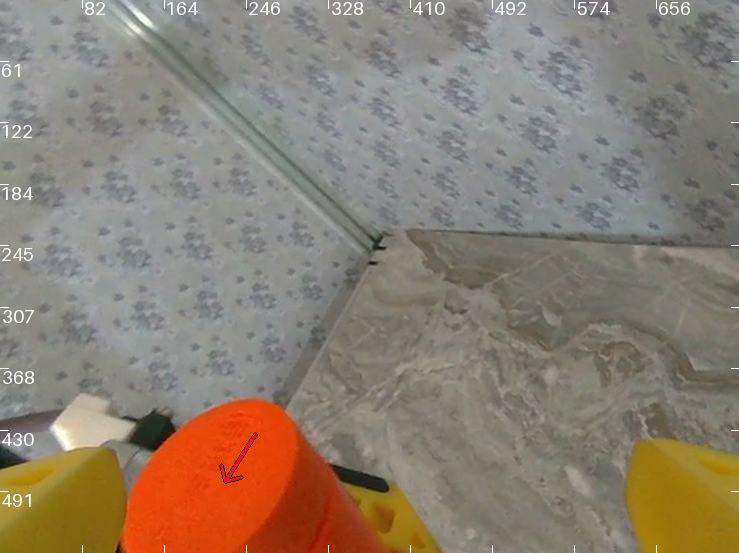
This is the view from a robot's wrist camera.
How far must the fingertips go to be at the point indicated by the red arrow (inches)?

2.5 inches from the fingertips.

